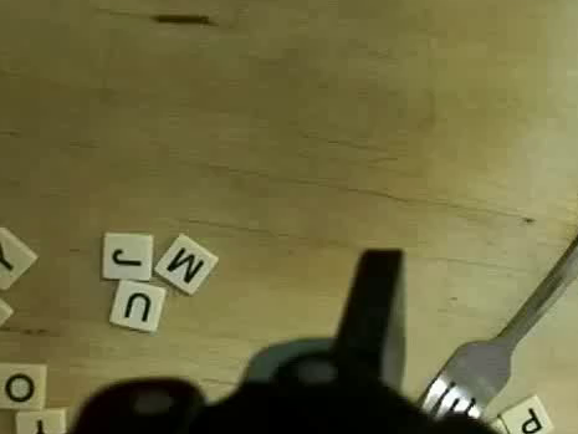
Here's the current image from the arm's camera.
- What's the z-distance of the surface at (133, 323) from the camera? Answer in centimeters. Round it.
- about 40 cm
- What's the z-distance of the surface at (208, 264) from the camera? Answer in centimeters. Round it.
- about 39 cm
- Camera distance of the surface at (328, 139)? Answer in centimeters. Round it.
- about 38 cm
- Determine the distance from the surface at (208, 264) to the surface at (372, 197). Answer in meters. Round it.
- about 0.07 m
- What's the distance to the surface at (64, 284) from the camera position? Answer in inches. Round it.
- about 16 in
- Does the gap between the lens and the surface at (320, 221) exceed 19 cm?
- yes
